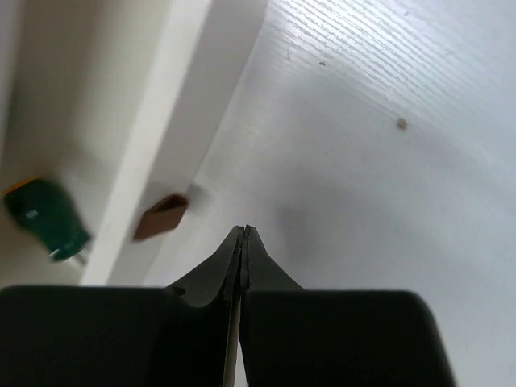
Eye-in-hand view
Can you estimate how long the green stubby screwdriver is? Answer: Somewhere around 6.4 cm.
Tell me the distance from the viewpoint to the green stubby screwdriver. Answer: About 22.0 cm from the camera.
